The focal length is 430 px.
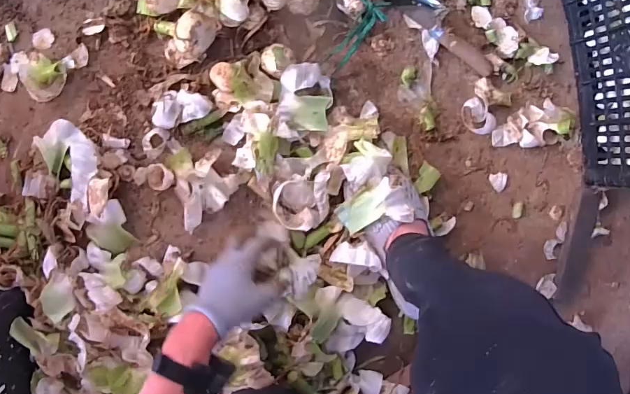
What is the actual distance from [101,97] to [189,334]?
32.6cm

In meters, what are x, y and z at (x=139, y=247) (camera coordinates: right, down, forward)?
(-0.231, 0.069, 0.534)

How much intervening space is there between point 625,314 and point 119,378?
87.3cm

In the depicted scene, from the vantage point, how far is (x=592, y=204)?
61.2 centimetres

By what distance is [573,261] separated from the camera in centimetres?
63.1

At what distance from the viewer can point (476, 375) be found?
193mm

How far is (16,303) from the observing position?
445 millimetres

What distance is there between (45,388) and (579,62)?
3.070 ft

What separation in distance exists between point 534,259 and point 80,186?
67.9 centimetres

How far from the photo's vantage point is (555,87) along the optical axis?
0.61m

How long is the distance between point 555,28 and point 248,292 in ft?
2.03

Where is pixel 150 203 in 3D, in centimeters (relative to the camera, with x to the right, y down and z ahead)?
(-21.3, 1.1, 53.0)

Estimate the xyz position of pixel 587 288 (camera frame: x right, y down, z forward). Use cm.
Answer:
(49.1, 17.6, 65.2)

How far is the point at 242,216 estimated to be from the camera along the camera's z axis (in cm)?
55.8

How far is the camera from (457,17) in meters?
0.57

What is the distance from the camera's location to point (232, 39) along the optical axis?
515 millimetres

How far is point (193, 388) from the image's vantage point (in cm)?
39.4
